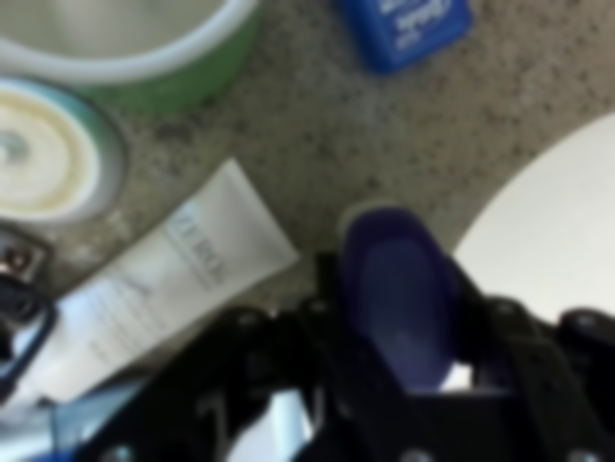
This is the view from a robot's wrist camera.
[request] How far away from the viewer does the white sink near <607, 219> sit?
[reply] 21.2 cm.
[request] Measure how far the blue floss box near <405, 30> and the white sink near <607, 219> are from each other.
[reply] 12.8 cm.
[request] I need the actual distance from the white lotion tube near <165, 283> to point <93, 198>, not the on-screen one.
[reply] 3.7 cm.
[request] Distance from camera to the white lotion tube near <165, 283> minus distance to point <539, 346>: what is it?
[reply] 5.5 cm.
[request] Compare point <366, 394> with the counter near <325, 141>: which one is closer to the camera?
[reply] Point <366, 394>.
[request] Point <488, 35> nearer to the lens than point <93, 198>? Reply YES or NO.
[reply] NO.
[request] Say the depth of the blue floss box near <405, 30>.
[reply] 16.3 cm.
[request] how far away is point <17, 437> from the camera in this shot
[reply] 15.9 cm.
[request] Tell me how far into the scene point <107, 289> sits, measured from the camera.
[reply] 15.4 cm.
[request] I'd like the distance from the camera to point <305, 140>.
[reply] 18.0 cm.
